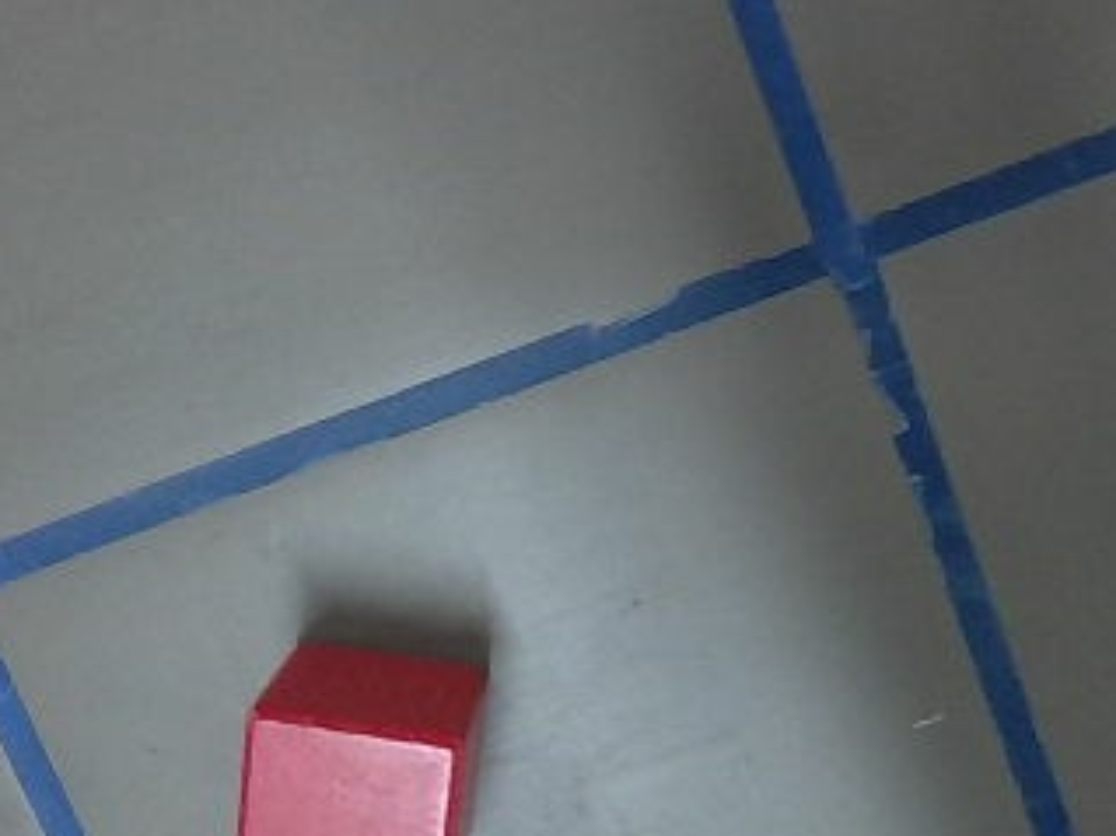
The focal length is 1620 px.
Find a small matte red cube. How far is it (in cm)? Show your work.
Position in the image: (365, 736)
Endpoints: (246, 769), (468, 799)
Span in pixels = sqrt((468 - 246)^2 + (799 - 769)^2) = 224 px
Actual span: about 5.0 cm
Depth = focal length * actual span / span in pixels = 1620 * 5.0 / 224 = 36.2 cm
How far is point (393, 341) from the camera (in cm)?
38.8
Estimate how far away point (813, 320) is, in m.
0.385
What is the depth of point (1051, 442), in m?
0.391
